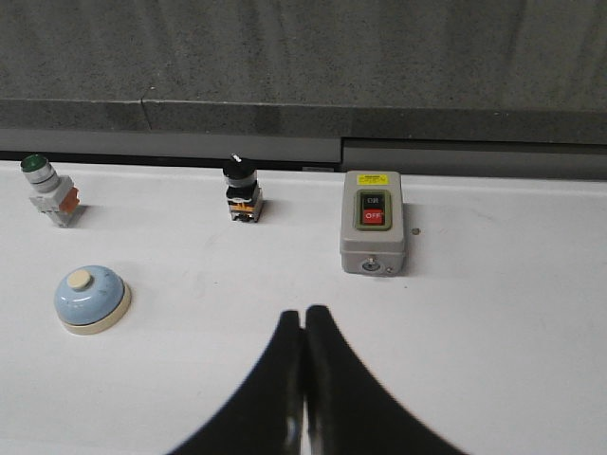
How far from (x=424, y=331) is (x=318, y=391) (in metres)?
0.350

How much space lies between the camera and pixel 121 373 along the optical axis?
392mm

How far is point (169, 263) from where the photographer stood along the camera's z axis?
0.477m

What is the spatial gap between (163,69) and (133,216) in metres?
0.188

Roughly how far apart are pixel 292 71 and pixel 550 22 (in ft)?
1.152

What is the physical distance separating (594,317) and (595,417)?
94 mm

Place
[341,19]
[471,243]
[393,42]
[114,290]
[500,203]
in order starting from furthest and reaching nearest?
[341,19] > [393,42] > [500,203] > [471,243] > [114,290]

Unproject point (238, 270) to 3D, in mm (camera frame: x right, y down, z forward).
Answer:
(-62, 54, 466)

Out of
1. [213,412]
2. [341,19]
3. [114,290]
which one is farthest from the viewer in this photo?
[341,19]

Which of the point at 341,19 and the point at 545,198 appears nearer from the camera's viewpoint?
the point at 545,198

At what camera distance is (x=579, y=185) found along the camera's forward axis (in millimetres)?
527

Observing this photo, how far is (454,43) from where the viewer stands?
0.587 m

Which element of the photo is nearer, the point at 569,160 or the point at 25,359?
the point at 25,359

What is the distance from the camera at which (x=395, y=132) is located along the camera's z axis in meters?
0.509

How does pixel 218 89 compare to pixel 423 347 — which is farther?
pixel 218 89

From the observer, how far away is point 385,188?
464 mm

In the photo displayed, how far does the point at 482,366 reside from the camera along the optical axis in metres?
0.380

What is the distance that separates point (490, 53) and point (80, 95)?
0.484m

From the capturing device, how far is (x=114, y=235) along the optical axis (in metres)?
0.509

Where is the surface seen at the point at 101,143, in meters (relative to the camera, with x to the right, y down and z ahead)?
(-0.252, -0.093, 0.598)

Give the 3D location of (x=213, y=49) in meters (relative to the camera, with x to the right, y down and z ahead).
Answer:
(-0.113, -0.217, 0.611)

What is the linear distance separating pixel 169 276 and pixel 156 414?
13.7 centimetres

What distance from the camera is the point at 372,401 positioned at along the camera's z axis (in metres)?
0.073
